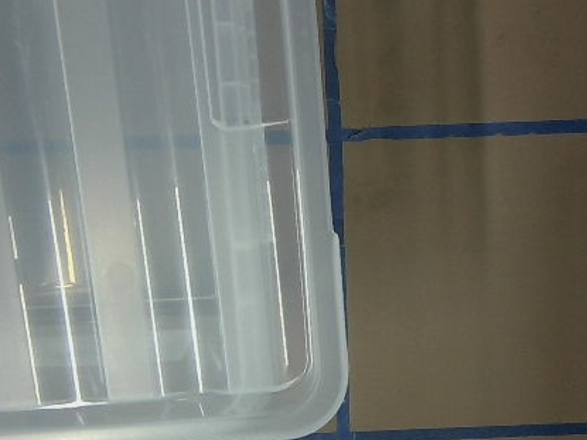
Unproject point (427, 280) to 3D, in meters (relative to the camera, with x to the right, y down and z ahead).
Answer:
(0.104, 0.047, 0.500)

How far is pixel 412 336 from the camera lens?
1.659ft

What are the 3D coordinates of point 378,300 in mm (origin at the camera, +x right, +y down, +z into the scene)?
(66, 62, 504)

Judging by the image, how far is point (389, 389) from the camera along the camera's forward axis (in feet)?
1.678

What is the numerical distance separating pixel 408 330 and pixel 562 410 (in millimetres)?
142

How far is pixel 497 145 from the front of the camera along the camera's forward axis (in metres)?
0.486

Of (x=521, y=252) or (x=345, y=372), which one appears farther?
(x=521, y=252)

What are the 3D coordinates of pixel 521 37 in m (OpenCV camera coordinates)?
(0.166, -0.133, 0.476)

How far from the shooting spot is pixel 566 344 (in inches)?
19.67

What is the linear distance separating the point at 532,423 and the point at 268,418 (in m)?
0.283

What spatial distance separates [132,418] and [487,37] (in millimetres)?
352

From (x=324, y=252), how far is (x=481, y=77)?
23.6cm

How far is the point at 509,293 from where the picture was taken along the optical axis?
498 millimetres

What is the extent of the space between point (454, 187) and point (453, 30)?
0.373 ft

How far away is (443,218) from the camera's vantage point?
49.4 cm

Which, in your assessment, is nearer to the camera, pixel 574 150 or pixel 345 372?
pixel 345 372

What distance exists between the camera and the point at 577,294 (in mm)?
495

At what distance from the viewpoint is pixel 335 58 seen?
48.5 centimetres

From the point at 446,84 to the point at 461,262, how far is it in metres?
0.134

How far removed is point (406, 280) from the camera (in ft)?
1.644
